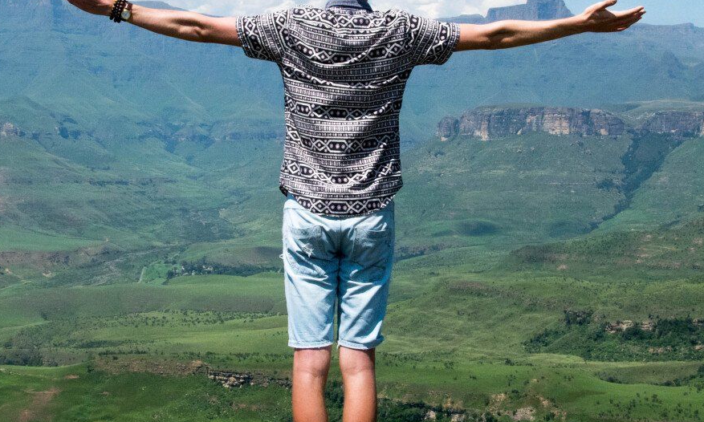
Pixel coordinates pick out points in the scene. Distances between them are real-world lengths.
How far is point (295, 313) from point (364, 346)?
24.2 inches

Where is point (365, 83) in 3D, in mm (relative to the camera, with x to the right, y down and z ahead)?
(104, -984, 7046)

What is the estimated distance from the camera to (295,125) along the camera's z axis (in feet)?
24.2

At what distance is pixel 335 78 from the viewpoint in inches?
277

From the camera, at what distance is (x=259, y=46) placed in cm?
725

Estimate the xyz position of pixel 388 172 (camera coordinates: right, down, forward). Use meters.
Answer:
(0.29, -0.32, 7.26)

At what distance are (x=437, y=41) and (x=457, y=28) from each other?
0.18 metres

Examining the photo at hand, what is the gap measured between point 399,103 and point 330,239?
1.20m

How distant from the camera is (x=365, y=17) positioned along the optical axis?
703 cm

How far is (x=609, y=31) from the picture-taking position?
8.09 meters

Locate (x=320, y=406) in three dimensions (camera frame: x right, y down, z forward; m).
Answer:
(-0.25, 1.55, 7.53)

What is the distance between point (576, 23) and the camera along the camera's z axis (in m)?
7.36

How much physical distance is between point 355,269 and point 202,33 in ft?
7.42

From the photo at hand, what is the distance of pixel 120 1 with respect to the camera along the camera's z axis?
7.81 m

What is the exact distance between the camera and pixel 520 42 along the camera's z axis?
23.6 ft

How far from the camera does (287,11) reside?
7.16 m

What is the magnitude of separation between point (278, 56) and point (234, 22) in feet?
1.61

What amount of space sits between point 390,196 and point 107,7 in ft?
9.55
